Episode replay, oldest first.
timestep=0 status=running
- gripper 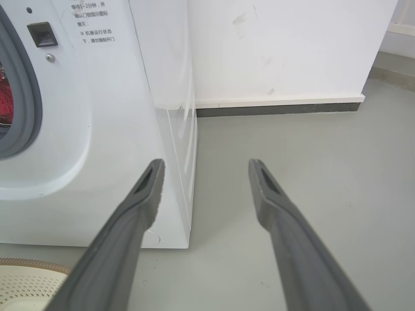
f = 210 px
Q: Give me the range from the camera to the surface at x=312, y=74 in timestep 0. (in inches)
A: 31.3 in
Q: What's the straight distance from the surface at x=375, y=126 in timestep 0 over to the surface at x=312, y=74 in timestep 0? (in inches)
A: 12.5 in
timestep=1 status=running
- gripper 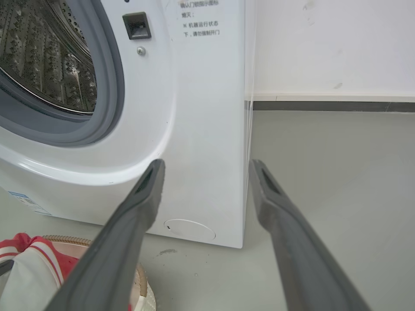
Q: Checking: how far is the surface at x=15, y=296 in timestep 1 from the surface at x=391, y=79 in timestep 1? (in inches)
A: 41.4 in
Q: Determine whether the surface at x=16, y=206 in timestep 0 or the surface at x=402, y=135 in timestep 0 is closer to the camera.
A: the surface at x=16, y=206 in timestep 0
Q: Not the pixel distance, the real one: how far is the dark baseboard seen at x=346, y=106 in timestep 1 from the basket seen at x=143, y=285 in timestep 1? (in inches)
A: 34.3 in
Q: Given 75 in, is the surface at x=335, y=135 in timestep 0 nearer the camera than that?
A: yes
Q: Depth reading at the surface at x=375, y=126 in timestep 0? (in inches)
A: 32.1 in
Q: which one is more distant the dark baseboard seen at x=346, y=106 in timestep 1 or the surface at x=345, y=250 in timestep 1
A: the dark baseboard seen at x=346, y=106 in timestep 1
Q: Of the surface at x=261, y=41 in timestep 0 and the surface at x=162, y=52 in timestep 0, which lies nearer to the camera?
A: the surface at x=162, y=52 in timestep 0
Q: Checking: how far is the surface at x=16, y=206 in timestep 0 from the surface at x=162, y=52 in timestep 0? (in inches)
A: 15.3 in
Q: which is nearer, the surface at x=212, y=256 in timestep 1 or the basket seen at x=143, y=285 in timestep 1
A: the basket seen at x=143, y=285 in timestep 1
